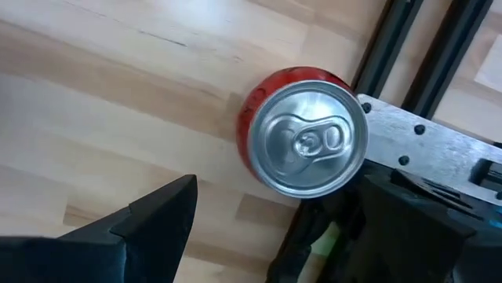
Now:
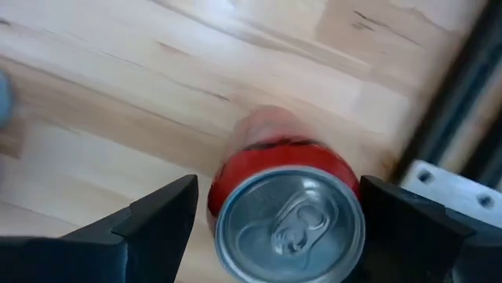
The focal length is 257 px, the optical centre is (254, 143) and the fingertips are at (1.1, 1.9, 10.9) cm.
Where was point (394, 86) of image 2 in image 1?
[336, 29]
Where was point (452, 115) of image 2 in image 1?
[384, 51]
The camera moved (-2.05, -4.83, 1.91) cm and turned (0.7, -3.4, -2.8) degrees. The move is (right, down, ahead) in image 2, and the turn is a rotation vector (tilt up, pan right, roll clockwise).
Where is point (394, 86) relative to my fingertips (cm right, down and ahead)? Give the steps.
In image 1: (336, 29)
Lens distortion: small
With the camera's turn undone = (336, 29) rotated by (-0.7, 3.4, 2.8) degrees = (358, 35)
Shift in y = 35 − 86 = -51 px
Pixels from centre = 35 − 143 = -108 px
Depth = (focal length × move down − pixels from centre × move ahead) / shift = (257 × (-4.83) − (-108) × 1.91) / (-51) = (-1241.31 − (-206.28)) / (-51) = -1035.03 / (-51) = 20.3 cm
Right of the camera = (x − centre x) × depth / focal length = (394 − 254) × 20.3 / 257 = 11.1 cm
Down from the camera = (y − centre y) × depth / focal length = (86 − 143) × 20.3 / 257 = -4.5 cm
From the fingertips = (right, down, depth) − fingertips = (11.1, -4.5, 20.3) − (1.1, 1.9, 10.9) = (10.0, -6.4, 9.4) cm
Would closing now pinch that exact spot? no
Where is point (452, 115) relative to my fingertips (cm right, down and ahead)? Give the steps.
In image 1: (384, 51)
Lens distortion: small
With the camera's turn undone = (384, 51) rotated by (-0.7, 3.4, 2.8) degrees = (408, 59)
Shift in y = 59 − 115 = -56 px
Pixels from centre = 59 − 143 = -84 px
Depth = (focal length × move down − pixels from centre × move ahead) / shift = (257 × (-4.83) − (-84) × 1.91) / (-56) = (-1241.31 − (-160.44)) / (-56) = -1080.87 / (-56) = 19.3 cm
Right of the camera ≈ 15.1 cm
Down from the camera ≈ -2.1 cm
From the fingertips = (right, down, depth) − fingertips = (15.1, -2.1, 19.3) − (1.1, 1.9, 10.9) = (14.0, -4.0, 8.4) cm
Would closing now pinch that exact spot? no
